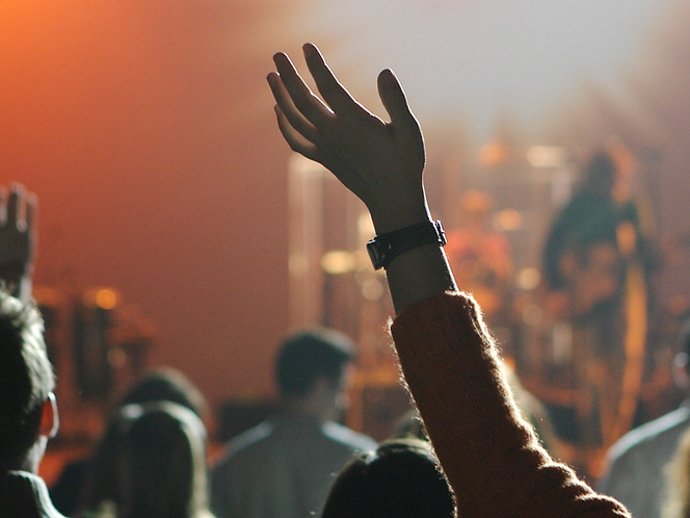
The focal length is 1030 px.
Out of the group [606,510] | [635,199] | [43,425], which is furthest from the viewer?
[635,199]

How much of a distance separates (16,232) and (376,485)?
43.9 inches

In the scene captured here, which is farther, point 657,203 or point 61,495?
point 657,203

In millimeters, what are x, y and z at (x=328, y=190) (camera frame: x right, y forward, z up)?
(-165, 10622, 703)

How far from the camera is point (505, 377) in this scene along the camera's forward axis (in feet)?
3.41

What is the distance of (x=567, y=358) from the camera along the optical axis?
27.2 feet

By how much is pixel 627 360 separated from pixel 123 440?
5111mm

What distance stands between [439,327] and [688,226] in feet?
33.7

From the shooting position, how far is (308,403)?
374 centimetres

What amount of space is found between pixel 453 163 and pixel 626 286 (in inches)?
149

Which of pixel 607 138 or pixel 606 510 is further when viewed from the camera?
pixel 607 138

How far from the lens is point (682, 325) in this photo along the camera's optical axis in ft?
28.5

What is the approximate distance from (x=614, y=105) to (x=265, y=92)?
3.70 meters

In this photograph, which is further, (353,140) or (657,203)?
(657,203)

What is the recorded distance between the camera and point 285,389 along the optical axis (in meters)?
3.84

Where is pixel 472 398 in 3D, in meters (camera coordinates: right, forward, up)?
(0.12, 1.00, -0.14)

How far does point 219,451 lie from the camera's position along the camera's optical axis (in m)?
8.81

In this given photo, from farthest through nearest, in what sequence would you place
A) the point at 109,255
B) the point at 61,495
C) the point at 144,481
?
the point at 109,255
the point at 61,495
the point at 144,481

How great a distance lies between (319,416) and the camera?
3.77 m

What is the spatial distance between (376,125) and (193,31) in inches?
368

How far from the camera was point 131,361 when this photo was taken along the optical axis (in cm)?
930

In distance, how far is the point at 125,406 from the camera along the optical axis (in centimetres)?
348

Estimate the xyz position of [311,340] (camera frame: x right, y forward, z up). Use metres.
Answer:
(-0.13, 3.99, -0.32)
